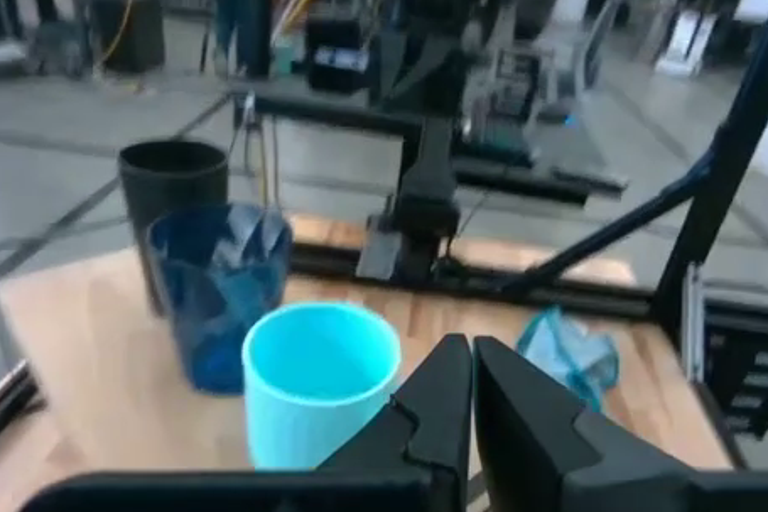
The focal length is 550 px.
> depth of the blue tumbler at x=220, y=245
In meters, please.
0.379 m
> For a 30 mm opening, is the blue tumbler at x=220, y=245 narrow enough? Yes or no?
no
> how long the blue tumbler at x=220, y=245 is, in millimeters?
128 mm
